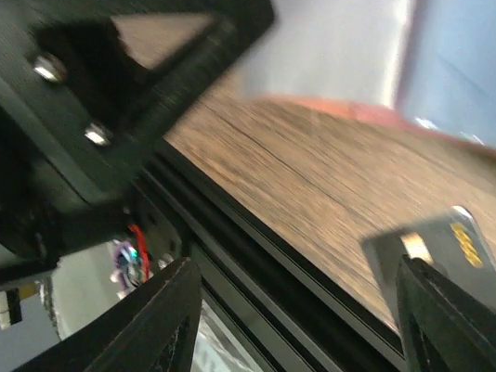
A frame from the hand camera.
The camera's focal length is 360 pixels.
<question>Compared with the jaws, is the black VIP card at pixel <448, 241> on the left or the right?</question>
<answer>Right.</answer>
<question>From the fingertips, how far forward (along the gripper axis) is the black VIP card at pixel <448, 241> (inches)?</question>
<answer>1.6in.</answer>
